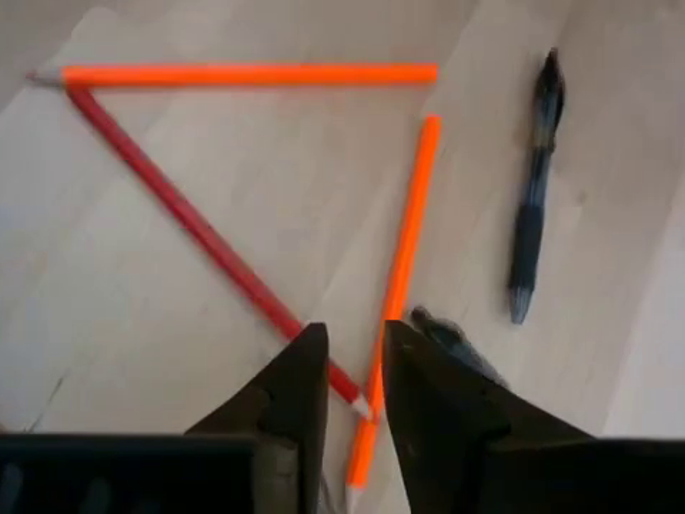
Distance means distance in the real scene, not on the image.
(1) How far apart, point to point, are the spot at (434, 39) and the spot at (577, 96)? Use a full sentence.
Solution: Going straight from the spot at (434, 39) to the spot at (577, 96) covers 8.3 centimeters.
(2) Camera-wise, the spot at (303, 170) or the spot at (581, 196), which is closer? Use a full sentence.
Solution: In the depth comparison of the spot at (303, 170) and the spot at (581, 196), the closer one is the spot at (303, 170).
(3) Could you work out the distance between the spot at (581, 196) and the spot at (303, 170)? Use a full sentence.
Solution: As the crow flies, the spot at (581, 196) to the spot at (303, 170) is 14.2 centimeters.
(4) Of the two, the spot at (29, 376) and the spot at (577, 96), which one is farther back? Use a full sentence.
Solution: Looking at the spot at (29, 376) and the spot at (577, 96), the one further back is the spot at (577, 96).
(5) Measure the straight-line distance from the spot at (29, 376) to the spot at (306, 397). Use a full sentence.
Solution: The estimated distance from the spot at (306, 397) to the spot at (29, 376) is 12.6 centimeters.
